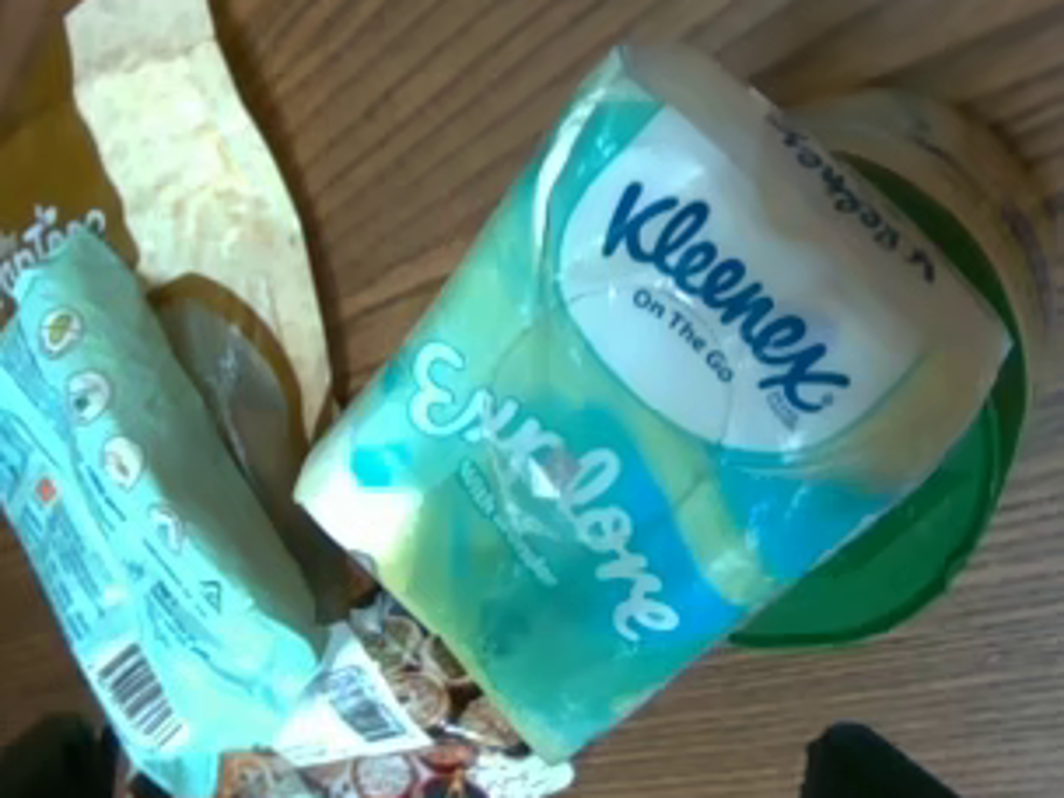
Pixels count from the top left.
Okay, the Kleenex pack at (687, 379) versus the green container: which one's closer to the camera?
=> Kleenex pack
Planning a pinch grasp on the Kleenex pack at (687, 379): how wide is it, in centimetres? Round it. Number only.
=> 5
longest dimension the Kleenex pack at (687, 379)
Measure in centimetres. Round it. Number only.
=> 7
